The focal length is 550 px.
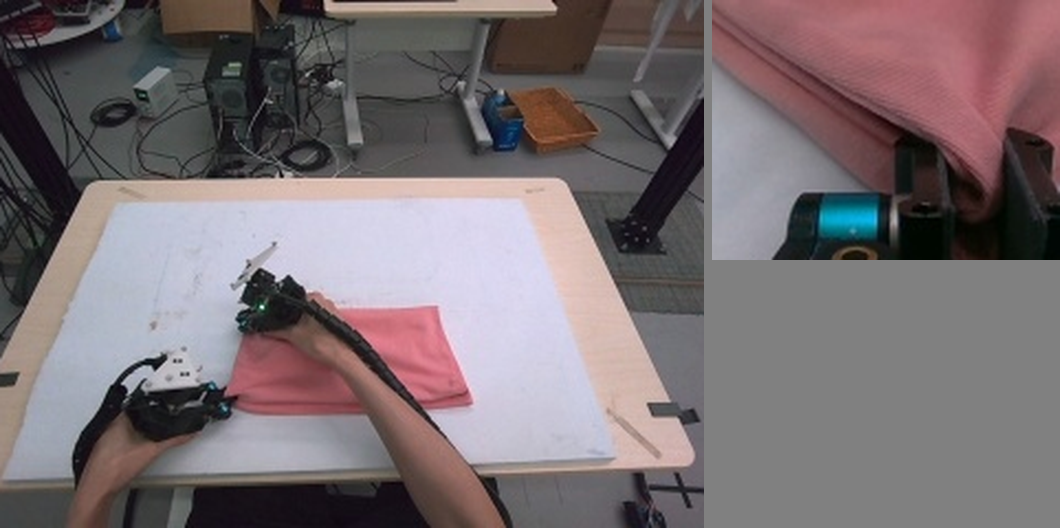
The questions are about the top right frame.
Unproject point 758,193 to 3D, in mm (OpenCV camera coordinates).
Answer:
(-27, 14, 119)

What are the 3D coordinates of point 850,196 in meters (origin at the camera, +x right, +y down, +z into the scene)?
(-0.005, 0.010, 0.079)

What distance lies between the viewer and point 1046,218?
0.071m

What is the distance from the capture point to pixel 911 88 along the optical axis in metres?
0.096

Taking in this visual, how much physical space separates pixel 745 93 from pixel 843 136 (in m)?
0.034

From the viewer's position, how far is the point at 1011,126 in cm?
10.2

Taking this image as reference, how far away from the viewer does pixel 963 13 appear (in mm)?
113

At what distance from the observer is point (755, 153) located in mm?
124

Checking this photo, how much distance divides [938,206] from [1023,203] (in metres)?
0.014

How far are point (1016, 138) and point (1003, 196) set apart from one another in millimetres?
10

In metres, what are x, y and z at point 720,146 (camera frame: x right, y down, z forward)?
(-0.037, 0.004, 0.125)

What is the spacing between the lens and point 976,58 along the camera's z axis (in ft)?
0.341

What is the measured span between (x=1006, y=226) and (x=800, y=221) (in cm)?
3.5

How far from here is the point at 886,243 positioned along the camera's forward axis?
0.249 ft

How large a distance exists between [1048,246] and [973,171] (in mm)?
22

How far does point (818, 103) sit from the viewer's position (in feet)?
0.358

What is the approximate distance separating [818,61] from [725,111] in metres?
0.038

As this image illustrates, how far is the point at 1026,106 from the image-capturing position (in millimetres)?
103
